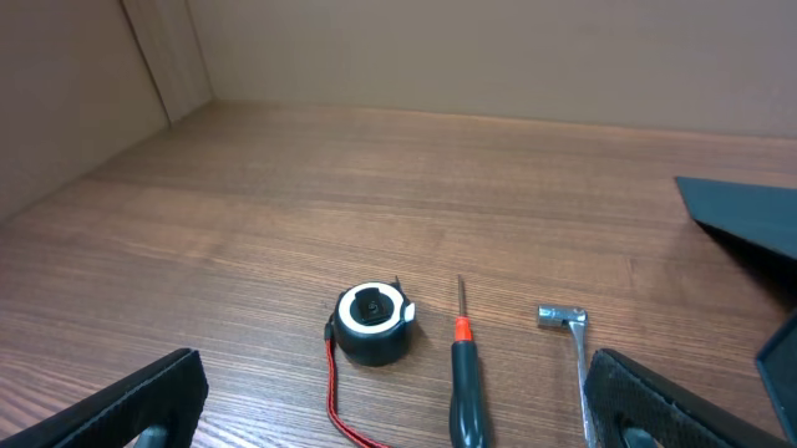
* **the red-necked screwdriver at (463, 375) side-to-side offset relative to the gripper (inches; positive means left):** -1.6
* **the L-shaped wrench at (580, 344) distance along gripper axis (inches):** 5.6
* **the L-shaped wrench at (580, 344) left/right from fingers (inches; count left as positive):** -4.9
* **wrist cam up-down from the gripper axis to the red-necked screwdriver at (463, 375) (inches; count down as positive):** +4.7
* **required lateral move for the tape measure at (371, 322):** left
* **remaining end effector advance to the red-necked screwdriver at (463, 375) (inches):** 4.4
